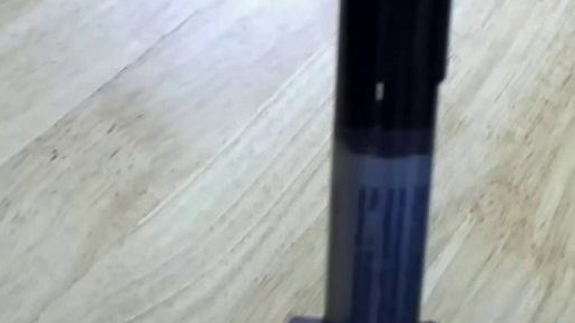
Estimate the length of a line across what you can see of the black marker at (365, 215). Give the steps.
Real size ≈ 1.8 cm
Opposite edges: (330, 212), (428, 221)
Size in pixels = √((428 - 330)² + (221 - 212)²) = 98 px
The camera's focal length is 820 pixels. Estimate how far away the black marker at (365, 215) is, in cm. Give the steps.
Depth = focal length · real size / size in pixels = 820 · 1.8 / 98 = 15.1 cm
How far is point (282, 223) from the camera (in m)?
0.337
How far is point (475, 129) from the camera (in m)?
0.394
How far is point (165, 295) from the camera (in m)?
0.307
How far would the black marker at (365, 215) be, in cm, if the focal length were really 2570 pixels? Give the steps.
Depth = focal length · real size / size in pixels = 2570 · 1.8 / 98 = 47.2 cm
